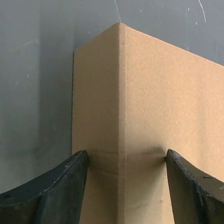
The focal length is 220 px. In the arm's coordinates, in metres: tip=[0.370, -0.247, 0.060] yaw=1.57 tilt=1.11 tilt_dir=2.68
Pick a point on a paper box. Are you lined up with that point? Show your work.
Paper box: at (178, 105)
Spot straight below the gripper: (126, 156)
Error right in the picture ≈ 0.033 m
Error up in the picture ≈ 0.035 m
Picture right, in the arm's axes = (cos(yaw), sin(yaw)) = (cos(1.57), sin(1.57)) = (0.001, 1.000)
Picture up, in the arm's axes = (-sin(yaw), cos(yaw)) = (-1.000, 0.001)
Move = error right × picture right + error up × picture up = 0.033 × (0.001, 1.000) + 0.035 × (-1.000, 0.001) = (-0.035, 0.033) m
Target = tip + move = (0.370, -0.247) + (-0.035, 0.033) = (0.335, -0.214) m
Distance to move = √((-0.035)² + 0.033²) = 0.048 m
Lined up (within 0.02 m)? 0.048 ≥ 0.02, so no
